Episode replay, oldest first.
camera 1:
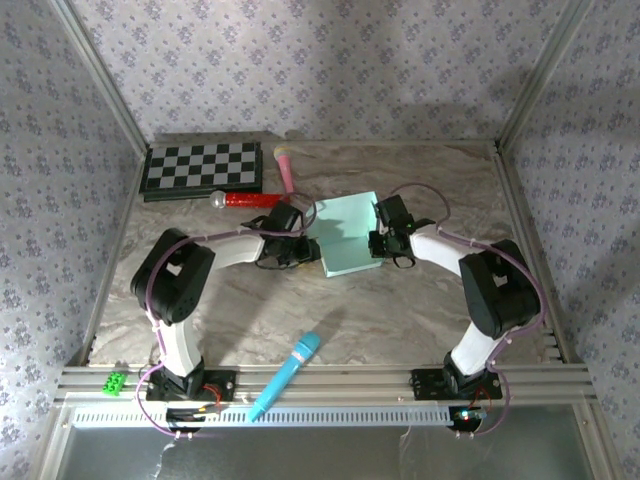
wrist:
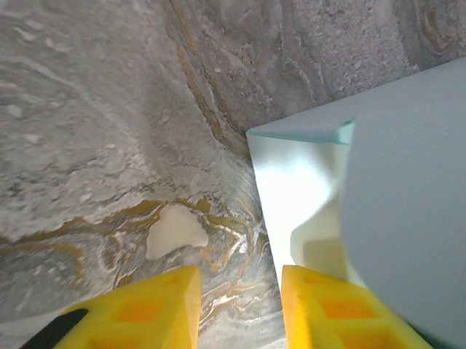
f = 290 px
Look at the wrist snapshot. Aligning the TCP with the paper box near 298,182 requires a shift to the right.
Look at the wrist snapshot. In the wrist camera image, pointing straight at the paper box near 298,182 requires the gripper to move up.
